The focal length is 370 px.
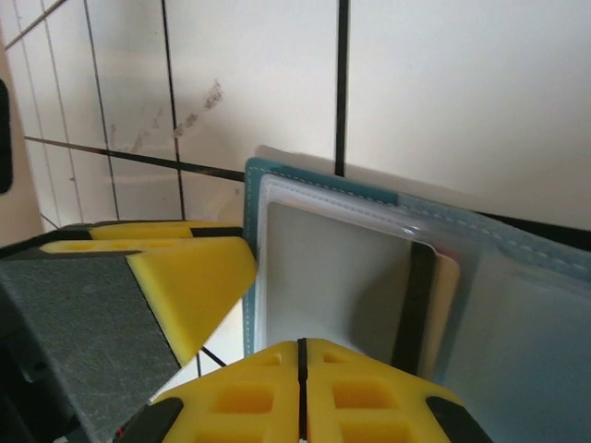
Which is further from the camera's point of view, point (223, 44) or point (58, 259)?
point (223, 44)

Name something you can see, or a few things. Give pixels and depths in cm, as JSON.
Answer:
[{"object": "card", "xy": [422, 305], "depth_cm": 9.2}]

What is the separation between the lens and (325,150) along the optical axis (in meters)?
0.109

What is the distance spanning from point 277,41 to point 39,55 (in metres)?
0.321

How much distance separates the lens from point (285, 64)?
0.113m

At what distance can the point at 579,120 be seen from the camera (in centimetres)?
6.5

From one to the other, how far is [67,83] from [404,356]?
31.1 centimetres

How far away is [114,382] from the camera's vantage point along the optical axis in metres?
0.100

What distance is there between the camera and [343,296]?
11.0 cm

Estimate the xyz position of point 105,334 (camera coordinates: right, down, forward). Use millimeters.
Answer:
(-52, 30, 99)

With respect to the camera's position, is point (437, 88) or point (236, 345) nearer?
point (437, 88)

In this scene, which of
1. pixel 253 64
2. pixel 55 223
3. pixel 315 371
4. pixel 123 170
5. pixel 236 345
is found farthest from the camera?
pixel 55 223

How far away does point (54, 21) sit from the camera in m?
0.272

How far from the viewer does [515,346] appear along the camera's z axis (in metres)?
0.078

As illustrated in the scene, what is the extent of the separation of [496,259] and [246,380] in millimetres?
58

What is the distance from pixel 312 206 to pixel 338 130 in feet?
0.077

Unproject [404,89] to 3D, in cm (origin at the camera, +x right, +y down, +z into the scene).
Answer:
(2.6, -3.3, 8.7)

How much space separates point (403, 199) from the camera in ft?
0.297
